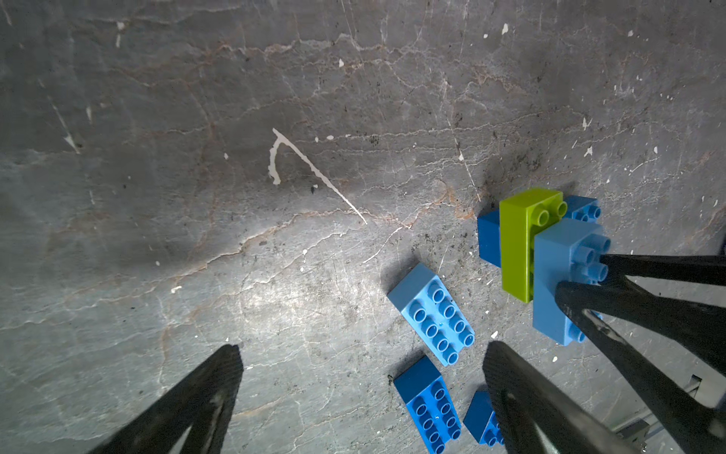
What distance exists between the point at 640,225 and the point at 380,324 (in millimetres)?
316

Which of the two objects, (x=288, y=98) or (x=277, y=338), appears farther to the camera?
(x=277, y=338)

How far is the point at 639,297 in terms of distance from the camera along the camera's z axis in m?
0.11

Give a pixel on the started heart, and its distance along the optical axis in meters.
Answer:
(511, 252), 0.164 meters

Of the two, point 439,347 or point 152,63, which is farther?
point 439,347

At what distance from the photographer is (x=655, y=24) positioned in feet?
0.70

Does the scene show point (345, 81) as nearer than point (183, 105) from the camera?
No

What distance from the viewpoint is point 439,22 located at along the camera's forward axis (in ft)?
0.47

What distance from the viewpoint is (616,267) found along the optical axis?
0.455 feet

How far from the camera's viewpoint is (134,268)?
0.375 feet

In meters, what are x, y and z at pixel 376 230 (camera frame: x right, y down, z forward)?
(0.009, 0.008, 0.156)

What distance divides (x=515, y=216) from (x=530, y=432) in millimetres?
110

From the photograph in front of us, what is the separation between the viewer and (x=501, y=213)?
16.3cm

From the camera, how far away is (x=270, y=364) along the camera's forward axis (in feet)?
0.49

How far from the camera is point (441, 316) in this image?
0.17 meters

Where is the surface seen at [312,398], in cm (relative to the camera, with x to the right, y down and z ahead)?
(-3.2, 11.1, 16.6)

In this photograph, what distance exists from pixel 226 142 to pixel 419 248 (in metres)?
0.13

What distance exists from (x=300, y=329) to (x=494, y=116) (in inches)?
7.06
